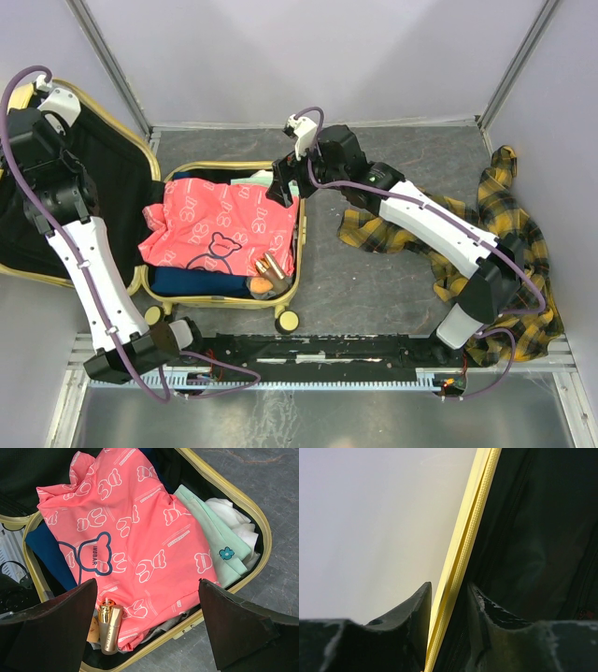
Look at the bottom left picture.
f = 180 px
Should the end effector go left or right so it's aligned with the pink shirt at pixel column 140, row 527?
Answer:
The answer is left.
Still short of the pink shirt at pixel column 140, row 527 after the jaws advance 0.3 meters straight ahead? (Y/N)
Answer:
N.
